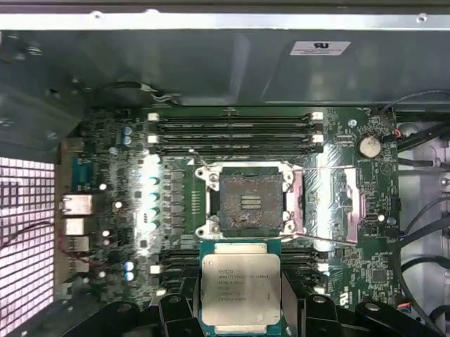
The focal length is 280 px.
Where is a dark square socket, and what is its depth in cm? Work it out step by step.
Pixel: (247, 203)
Edge pixels: (219, 202), (282, 201)
Size in pixels = sqrt((282 - 219)^2 + (202 - 201)^2) = 63 px
Actual size ≈ 5.9 cm
Depth = focal length * actual size / size in pixels = 280 * 5.9 / 63 = 26.2 cm
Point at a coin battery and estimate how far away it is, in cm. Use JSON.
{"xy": [367, 147], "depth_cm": 26.1}
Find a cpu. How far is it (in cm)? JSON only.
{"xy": [240, 284], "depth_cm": 15.0}
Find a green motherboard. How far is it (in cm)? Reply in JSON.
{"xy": [351, 232], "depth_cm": 26.1}
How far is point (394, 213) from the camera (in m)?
0.266
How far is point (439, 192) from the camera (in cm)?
28.0
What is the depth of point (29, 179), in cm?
19.3
